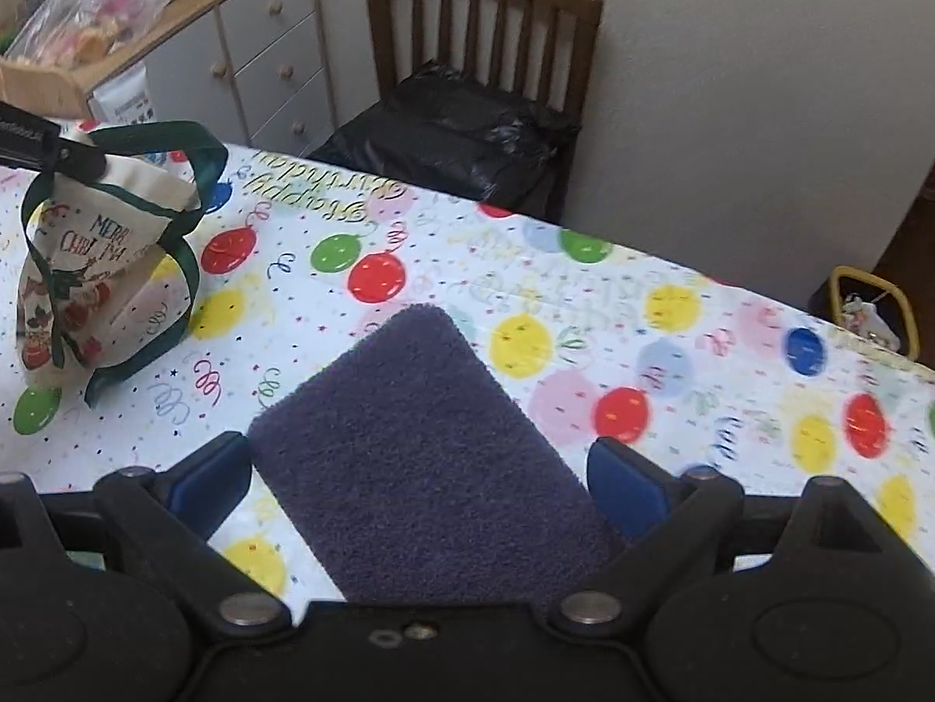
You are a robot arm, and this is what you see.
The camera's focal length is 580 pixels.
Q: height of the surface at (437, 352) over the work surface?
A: Around 0.175 metres
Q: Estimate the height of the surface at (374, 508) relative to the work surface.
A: Around 0.168 metres
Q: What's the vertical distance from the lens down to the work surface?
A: Around 0.298 metres
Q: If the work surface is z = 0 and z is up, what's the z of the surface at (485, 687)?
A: Around 0.236 metres
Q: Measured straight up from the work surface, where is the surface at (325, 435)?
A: Around 0.171 metres
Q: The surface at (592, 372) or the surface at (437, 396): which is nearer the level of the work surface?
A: The surface at (592, 372)
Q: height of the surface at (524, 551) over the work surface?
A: Around 0.165 metres
